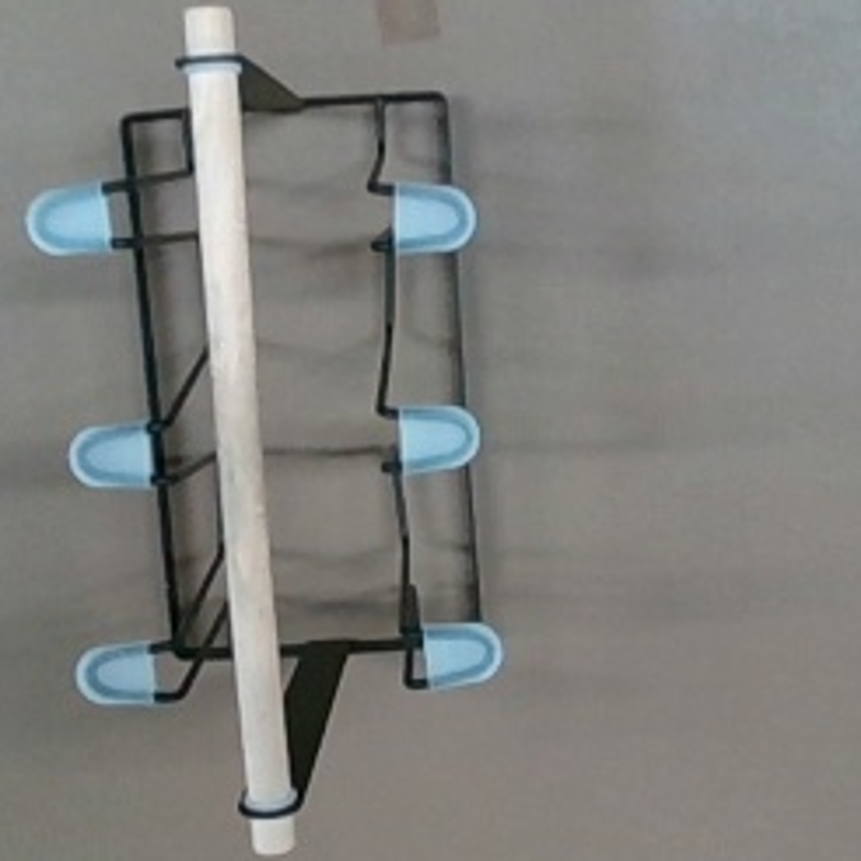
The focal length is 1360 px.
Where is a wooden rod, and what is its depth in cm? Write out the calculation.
Location: (236, 442)
Edges: (207, 7), (267, 855)
Size in pixels = √((267 − 207)² + (855 − 7)²) = 850 px
True size ≈ 24.6 cm
Distance from the camera = focal length × true size / size in pixels = 1360 × 24.6 / 850 = 39.4 cm
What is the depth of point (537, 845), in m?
0.595
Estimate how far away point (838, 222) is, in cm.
54.7
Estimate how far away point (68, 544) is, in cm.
57.6
